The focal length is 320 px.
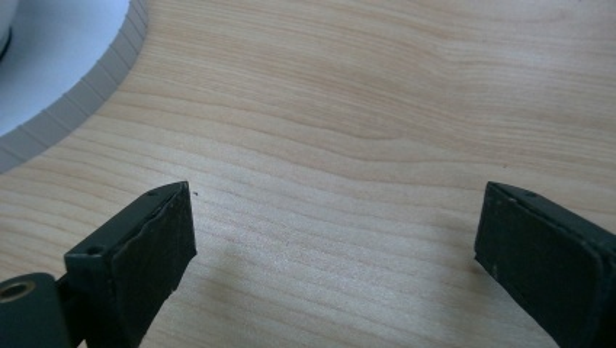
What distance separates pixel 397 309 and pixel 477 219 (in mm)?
42

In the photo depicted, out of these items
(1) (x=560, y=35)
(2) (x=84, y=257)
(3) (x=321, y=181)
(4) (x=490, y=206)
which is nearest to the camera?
(2) (x=84, y=257)

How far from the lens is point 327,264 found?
10.4cm

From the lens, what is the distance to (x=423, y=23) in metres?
0.153

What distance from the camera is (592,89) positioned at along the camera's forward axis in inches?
5.06

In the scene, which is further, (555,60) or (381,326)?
(555,60)

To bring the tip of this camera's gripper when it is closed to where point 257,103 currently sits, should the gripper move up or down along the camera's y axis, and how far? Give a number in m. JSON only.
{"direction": "up", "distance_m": 0.039}

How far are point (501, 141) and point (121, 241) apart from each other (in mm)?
129

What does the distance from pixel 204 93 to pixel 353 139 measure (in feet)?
0.231

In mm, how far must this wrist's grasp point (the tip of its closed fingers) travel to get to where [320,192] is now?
6

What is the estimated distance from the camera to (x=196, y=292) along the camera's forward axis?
102 mm

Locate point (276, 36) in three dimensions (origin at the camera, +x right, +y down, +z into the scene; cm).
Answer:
(-1.5, -6.8, 15.5)

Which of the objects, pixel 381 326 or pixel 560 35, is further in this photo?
pixel 560 35

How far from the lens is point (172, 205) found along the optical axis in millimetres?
78

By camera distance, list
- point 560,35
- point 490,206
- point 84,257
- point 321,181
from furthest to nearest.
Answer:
1. point 560,35
2. point 321,181
3. point 490,206
4. point 84,257

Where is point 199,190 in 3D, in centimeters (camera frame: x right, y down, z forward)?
(-4.0, 0.6, 11.9)

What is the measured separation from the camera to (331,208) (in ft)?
0.370

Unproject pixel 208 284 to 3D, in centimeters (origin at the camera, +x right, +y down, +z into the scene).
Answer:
(-3.2, 3.6, 10.3)

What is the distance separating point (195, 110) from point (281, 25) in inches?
2.50

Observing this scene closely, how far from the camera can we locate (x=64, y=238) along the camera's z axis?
0.114m

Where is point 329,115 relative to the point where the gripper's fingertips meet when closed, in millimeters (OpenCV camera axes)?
(0, -33, 19)

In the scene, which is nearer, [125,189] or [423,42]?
[125,189]

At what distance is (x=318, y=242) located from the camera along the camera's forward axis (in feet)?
0.352

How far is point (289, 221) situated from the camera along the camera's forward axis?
11.2 centimetres

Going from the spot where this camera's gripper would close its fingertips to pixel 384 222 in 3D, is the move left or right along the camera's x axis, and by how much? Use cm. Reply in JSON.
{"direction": "right", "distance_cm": 1.8}

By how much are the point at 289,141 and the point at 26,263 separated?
104 mm

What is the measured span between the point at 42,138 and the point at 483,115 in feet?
0.592
